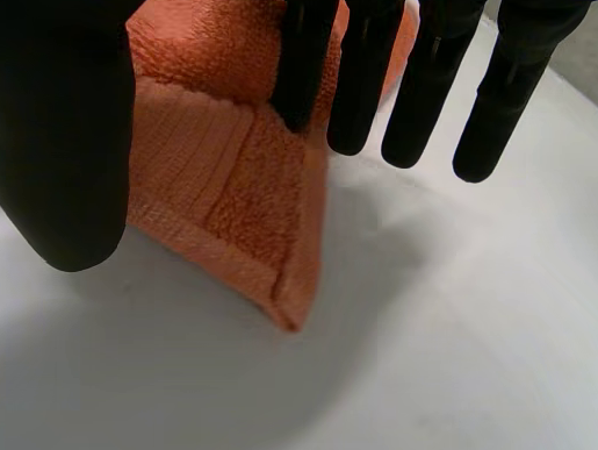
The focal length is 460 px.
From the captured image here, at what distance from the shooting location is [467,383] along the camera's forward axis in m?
0.15

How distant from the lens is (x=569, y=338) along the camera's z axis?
0.19 meters

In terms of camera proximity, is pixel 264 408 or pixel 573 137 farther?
pixel 573 137

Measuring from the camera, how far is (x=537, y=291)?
8.14 inches

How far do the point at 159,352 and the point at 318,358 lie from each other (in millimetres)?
45

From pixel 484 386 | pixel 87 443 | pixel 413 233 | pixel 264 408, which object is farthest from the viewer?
pixel 413 233

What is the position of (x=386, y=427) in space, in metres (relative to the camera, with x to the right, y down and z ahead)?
(0.024, 0.056, 0.125)

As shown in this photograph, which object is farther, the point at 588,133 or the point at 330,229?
the point at 588,133

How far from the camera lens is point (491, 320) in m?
0.18

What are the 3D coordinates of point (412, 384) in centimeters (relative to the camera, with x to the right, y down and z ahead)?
(3.5, 4.9, 14.0)

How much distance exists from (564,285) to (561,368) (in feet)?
0.19

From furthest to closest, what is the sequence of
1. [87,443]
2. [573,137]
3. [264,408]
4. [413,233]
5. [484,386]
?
[573,137], [413,233], [484,386], [264,408], [87,443]

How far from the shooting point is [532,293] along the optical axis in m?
0.20

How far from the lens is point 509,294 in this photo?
195 mm

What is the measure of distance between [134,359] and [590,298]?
21.9 centimetres

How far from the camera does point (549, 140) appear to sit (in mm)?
369

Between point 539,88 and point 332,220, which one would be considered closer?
point 332,220

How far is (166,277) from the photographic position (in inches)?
5.01

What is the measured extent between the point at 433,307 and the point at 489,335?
25 mm

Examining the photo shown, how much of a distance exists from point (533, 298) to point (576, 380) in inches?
1.52

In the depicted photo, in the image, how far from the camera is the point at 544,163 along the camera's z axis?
0.33 metres

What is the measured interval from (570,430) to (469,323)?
0.05 m

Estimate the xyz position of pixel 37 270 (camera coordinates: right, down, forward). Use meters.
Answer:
(-0.066, 0.011, 0.114)
